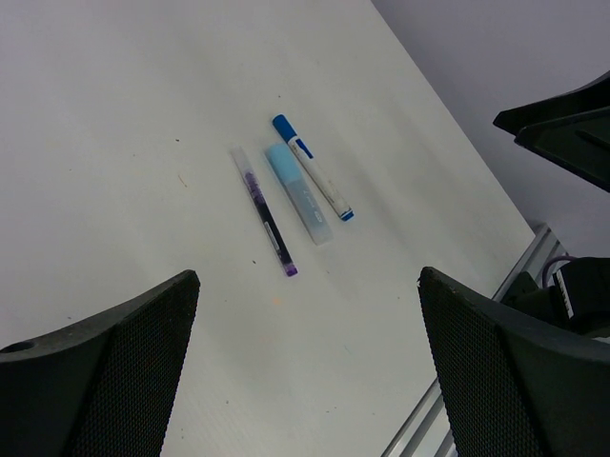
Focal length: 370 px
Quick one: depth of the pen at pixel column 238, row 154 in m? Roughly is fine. 0.39 m.
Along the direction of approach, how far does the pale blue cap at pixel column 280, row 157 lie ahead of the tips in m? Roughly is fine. Something like 0.23 m.
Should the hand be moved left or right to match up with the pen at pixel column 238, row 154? Going by the photo, left.
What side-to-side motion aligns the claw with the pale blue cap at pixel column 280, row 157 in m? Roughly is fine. Maybe 0.03 m to the left.
